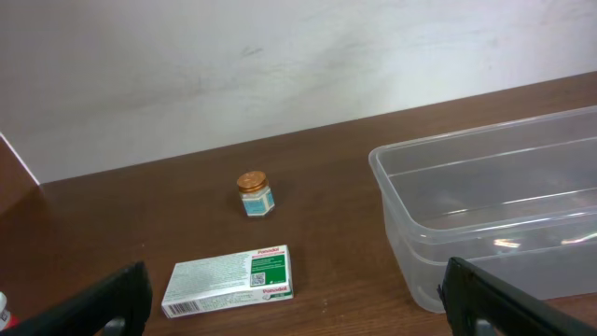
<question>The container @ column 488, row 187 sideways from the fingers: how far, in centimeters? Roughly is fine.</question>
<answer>20 to the right</answer>
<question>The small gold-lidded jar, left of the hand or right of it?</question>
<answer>left</answer>
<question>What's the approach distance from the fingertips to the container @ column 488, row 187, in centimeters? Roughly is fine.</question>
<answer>21</answer>
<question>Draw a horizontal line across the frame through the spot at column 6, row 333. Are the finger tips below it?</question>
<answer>no</answer>
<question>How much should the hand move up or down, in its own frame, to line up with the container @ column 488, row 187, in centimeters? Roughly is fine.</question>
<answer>9 down</answer>
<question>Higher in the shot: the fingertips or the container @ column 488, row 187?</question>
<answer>the container @ column 488, row 187</answer>
